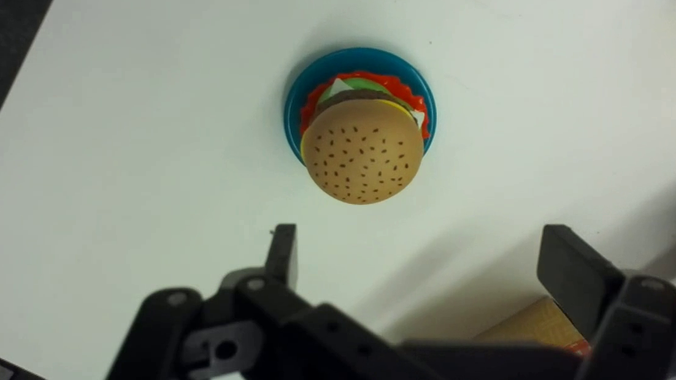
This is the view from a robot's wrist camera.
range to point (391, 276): 37.7 centimetres
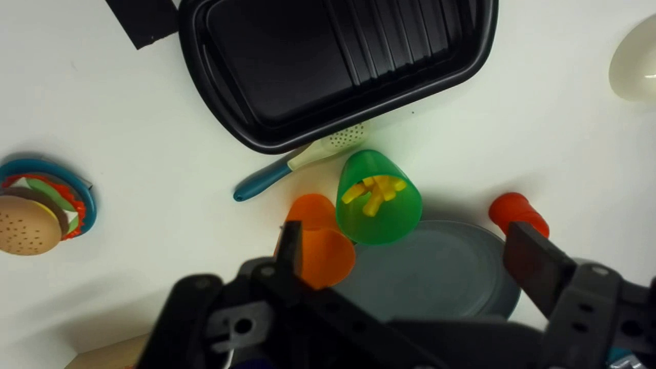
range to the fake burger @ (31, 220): 34.0 centimetres
